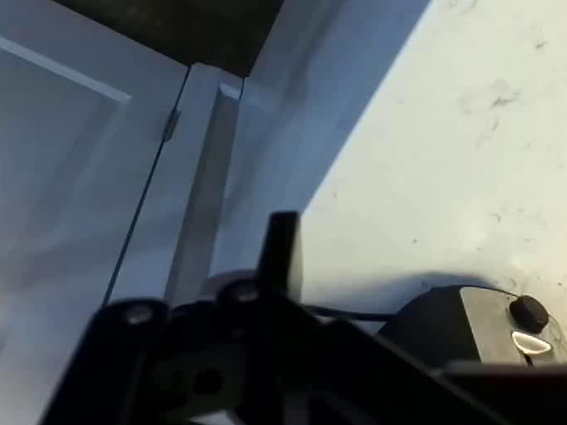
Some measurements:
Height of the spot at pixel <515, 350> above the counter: 2.7 inches
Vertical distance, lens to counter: 13.6 inches
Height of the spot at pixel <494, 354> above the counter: 3.0 inches
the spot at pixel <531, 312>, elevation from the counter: 1.6 inches
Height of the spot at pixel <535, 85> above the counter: 0.0 inches
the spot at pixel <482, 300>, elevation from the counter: 1.2 inches
